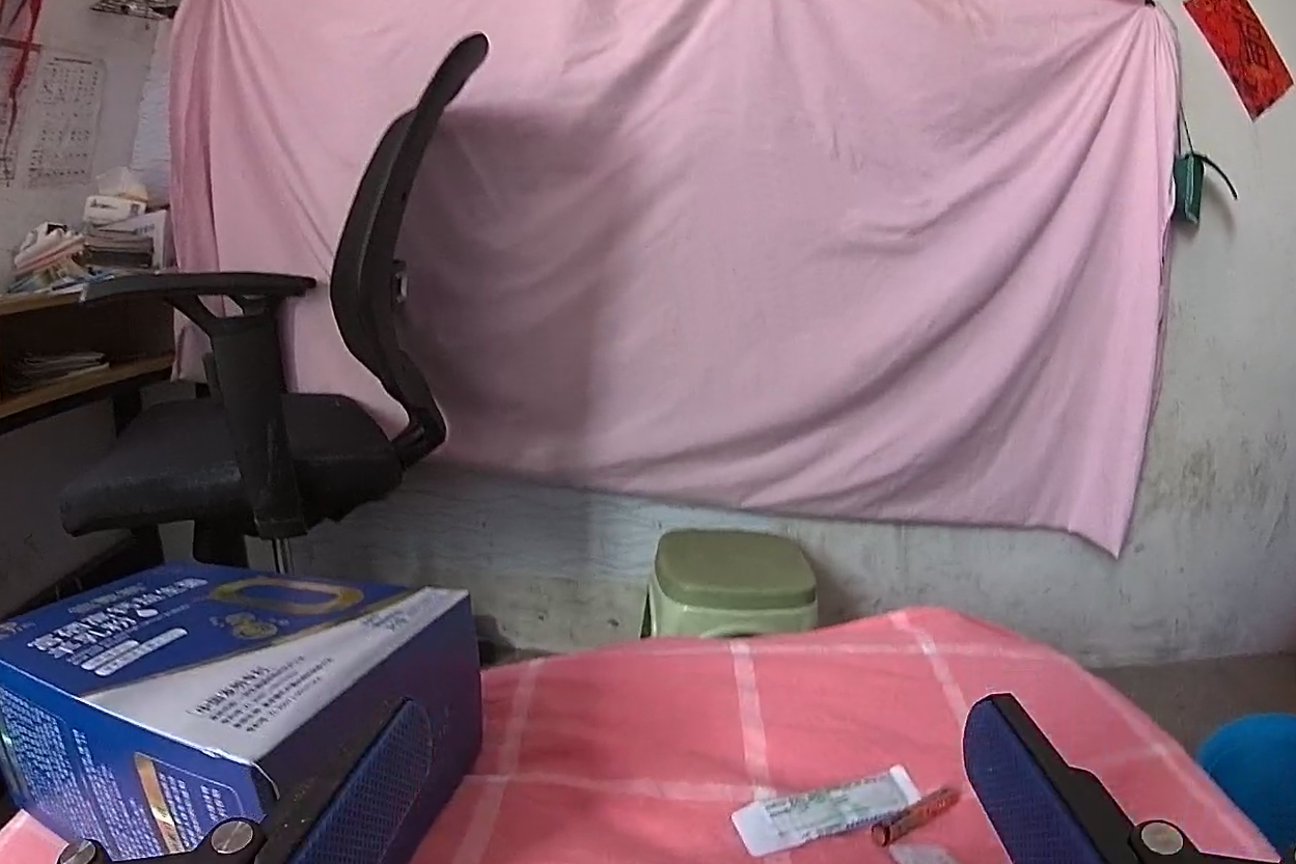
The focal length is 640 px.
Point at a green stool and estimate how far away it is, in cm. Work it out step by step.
Pixel: (735, 592)
Edge pixels: (649, 583), (817, 583)
Apparent span = 817 - 649 = 168 px
Physical span ≈ 24.3 cm
Depth = focal length × physical span / apparent span = 640 × 24.3 / 168 = 92.6 cm
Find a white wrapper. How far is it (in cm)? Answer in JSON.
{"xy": [823, 812], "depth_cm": 22.6}
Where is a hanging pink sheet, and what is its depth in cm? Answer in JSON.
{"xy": [688, 234], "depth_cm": 92.5}
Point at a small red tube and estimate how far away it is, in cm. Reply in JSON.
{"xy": [913, 817], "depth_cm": 22.3}
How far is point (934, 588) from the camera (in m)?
1.175
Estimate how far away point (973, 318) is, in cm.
95.6
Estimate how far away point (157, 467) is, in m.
0.501
